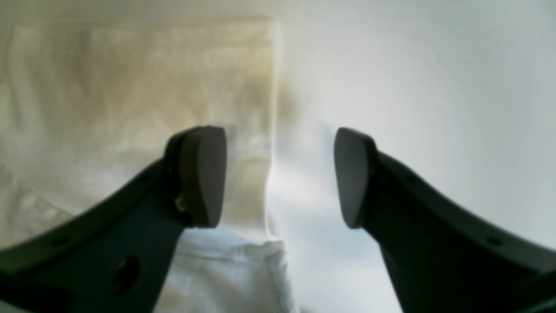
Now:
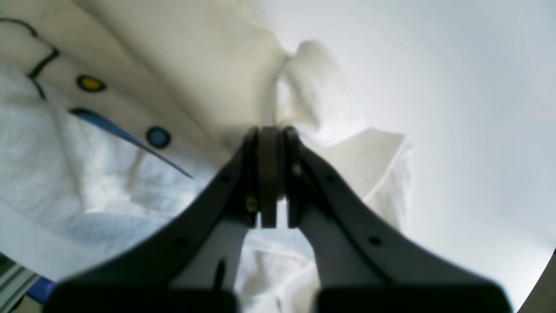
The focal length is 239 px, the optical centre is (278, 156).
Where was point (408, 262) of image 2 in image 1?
on the gripper
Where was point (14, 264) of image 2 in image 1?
out of view
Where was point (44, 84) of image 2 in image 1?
out of view
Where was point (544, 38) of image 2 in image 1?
[493, 144]
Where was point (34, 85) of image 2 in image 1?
out of view
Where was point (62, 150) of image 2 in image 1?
out of view
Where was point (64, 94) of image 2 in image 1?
out of view
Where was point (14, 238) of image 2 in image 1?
out of view
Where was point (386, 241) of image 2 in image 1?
on the gripper
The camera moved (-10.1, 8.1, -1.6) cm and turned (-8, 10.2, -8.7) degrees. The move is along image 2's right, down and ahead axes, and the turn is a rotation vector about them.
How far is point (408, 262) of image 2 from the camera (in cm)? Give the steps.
In image 1: it moves with the camera, so can't triangulate
Depth by eye ~ 5.2 cm
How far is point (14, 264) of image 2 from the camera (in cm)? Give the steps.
In image 1: out of view, so can't triangulate
Depth by eye ~ 22.0 cm
